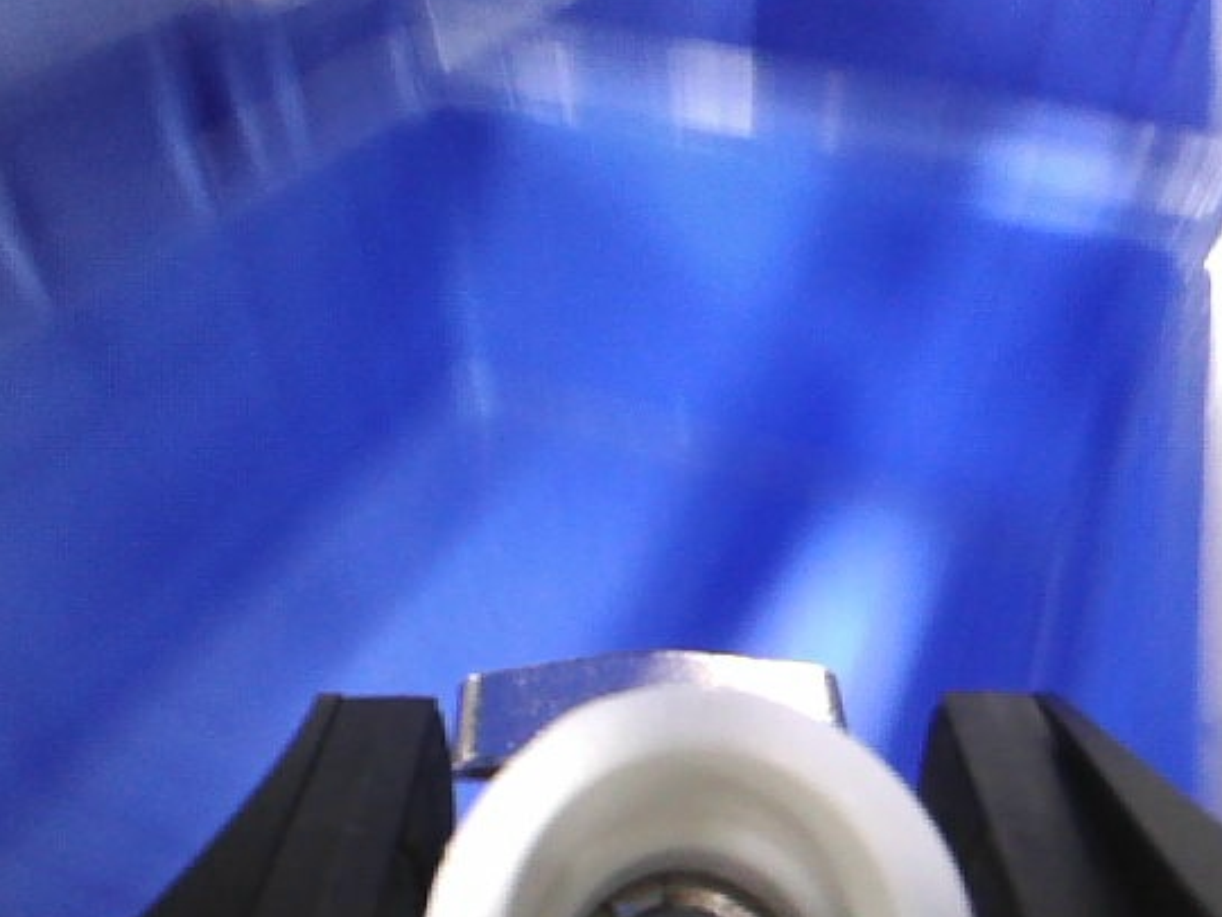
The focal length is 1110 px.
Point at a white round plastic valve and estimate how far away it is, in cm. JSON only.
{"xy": [656, 782], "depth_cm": 9.6}
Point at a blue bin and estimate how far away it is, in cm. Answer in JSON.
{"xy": [753, 312], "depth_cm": 46.8}
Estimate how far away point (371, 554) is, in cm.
45.0
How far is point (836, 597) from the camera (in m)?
0.45
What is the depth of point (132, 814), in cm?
36.1
